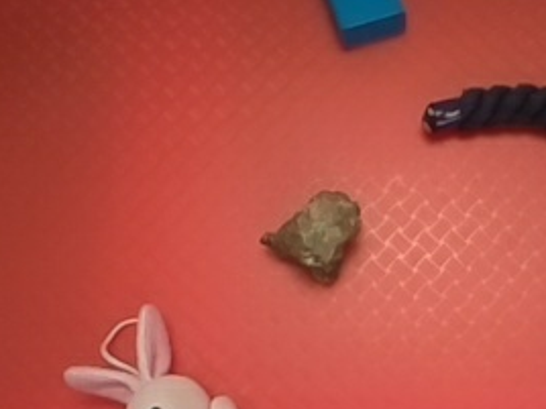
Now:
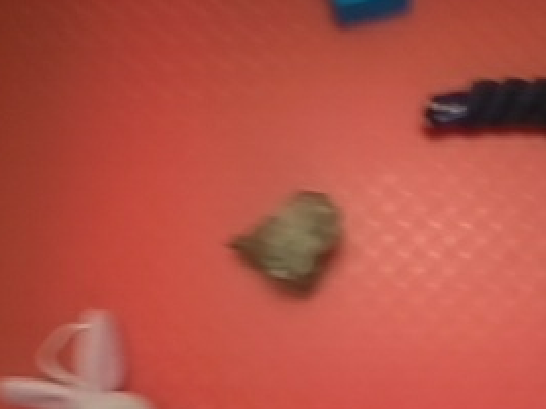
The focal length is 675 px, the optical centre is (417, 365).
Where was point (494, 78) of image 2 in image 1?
[481, 85]
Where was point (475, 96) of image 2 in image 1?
[467, 102]
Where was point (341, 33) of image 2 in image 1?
[346, 54]
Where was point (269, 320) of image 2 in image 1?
[299, 307]
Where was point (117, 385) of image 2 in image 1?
[167, 371]
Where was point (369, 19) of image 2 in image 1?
[371, 40]
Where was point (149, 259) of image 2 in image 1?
[189, 259]
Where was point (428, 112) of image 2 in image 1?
[426, 118]
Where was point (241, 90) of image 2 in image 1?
[262, 107]
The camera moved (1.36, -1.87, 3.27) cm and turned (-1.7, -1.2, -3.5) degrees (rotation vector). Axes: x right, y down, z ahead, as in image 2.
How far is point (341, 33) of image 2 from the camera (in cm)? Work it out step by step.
Match in image 1: (346, 54)
Lens distortion: too large to triangulate
Estimated depth ≈ 25.8 cm
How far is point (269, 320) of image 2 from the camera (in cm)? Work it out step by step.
Match in image 1: (299, 307)
Lens distortion: small
Without the rotation = (299, 307) rotated by (1.7, 1.2, 3.5) degrees = (318, 280)
Parallax in x = 318 - 269 = 49 px
Pixels from centre = 318 - 417 = -99 px
Depth = (focal length * move right - pixels from centre * move ahead) / parallax = (675 * 1.36 - (-99) * 3.27) / 49 = (918 - (-323.73)) / 49 = 1241.73 / 49 = 25.3 cm
